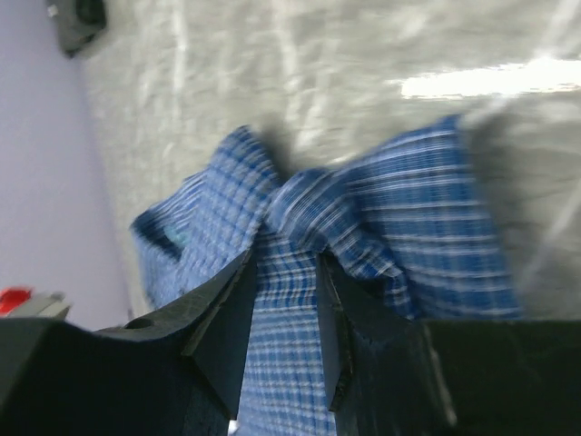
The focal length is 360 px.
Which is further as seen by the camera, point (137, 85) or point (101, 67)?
point (101, 67)

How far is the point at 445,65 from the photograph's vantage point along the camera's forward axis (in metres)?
0.103

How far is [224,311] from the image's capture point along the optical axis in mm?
94

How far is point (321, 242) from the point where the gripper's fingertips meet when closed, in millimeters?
26

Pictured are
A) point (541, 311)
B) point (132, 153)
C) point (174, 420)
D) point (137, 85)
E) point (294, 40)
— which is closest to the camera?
point (174, 420)

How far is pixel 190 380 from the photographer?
0.068m

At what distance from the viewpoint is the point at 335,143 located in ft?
0.482

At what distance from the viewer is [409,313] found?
11.6 cm

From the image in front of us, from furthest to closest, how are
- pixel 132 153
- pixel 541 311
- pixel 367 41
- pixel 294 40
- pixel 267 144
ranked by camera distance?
1. pixel 132 153
2. pixel 267 144
3. pixel 294 40
4. pixel 367 41
5. pixel 541 311

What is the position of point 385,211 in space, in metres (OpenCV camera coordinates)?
(0.028, -0.002, 0.116)

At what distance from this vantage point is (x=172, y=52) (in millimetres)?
264

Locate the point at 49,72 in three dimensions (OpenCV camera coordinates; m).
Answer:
(-0.414, -0.240, 0.589)

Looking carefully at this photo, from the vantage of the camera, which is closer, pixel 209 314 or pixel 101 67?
pixel 209 314

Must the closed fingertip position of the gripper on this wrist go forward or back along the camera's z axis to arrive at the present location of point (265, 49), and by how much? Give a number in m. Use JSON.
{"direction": "forward", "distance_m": 0.022}

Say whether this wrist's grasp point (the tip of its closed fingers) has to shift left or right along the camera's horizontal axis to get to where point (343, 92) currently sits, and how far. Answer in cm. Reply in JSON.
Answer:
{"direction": "right", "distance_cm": 2.3}

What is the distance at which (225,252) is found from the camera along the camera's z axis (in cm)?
17.5

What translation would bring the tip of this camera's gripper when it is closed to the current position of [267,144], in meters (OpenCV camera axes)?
(-0.011, -0.056, 0.039)

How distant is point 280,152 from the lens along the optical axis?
18.0 cm

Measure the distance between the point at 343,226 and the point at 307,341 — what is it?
73mm

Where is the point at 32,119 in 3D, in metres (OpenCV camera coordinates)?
(-0.442, -0.161, 0.588)

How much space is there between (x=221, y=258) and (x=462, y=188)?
121mm

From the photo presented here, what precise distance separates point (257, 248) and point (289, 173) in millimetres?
41

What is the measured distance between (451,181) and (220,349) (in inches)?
3.00

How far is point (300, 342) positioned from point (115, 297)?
67.4cm

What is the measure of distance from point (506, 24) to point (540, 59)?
13mm

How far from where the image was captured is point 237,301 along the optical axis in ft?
0.366

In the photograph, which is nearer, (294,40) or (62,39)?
(294,40)
